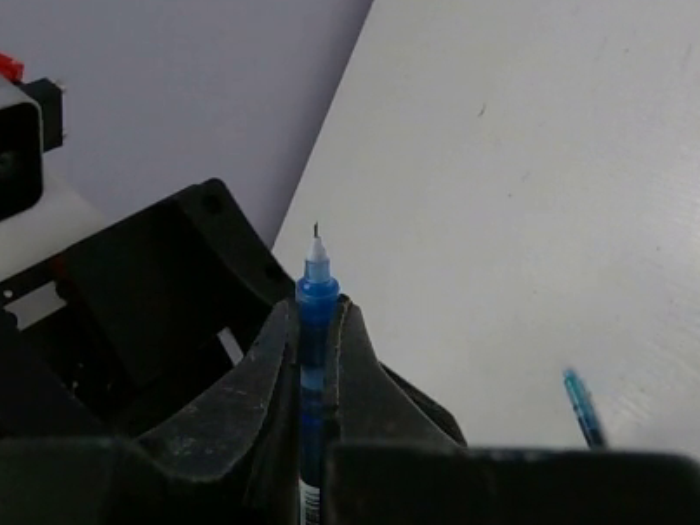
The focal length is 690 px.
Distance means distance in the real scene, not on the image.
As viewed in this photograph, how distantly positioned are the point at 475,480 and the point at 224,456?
0.044 metres

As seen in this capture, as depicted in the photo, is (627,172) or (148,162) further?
(148,162)

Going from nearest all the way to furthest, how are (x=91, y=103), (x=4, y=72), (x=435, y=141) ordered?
(x=4, y=72) < (x=435, y=141) < (x=91, y=103)

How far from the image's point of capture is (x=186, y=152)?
693 mm

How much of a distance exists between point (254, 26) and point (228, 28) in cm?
2.8

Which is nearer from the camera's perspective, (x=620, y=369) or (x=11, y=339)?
(x=11, y=339)

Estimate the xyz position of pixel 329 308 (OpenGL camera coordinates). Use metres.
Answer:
(-0.004, -0.009, -0.138)

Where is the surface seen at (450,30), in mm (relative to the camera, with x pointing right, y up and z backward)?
(90, 207, -603)

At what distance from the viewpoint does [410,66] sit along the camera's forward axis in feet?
2.086

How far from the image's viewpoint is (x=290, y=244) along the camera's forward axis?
2.421 ft

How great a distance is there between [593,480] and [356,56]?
2.338ft

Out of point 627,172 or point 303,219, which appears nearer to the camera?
point 627,172

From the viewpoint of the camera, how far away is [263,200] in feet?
2.489

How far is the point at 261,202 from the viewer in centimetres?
75.8

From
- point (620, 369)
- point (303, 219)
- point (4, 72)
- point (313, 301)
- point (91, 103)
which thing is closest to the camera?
point (313, 301)

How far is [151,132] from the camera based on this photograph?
668 mm

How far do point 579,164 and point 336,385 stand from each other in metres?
0.411

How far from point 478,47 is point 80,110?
36.5cm

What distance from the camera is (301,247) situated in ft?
2.363

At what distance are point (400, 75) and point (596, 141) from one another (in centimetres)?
24.0

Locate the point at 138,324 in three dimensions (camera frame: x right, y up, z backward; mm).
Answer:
(-67, -19, -216)

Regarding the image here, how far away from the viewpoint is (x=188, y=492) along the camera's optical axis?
4.3 centimetres

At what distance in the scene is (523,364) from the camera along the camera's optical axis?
47.1 centimetres
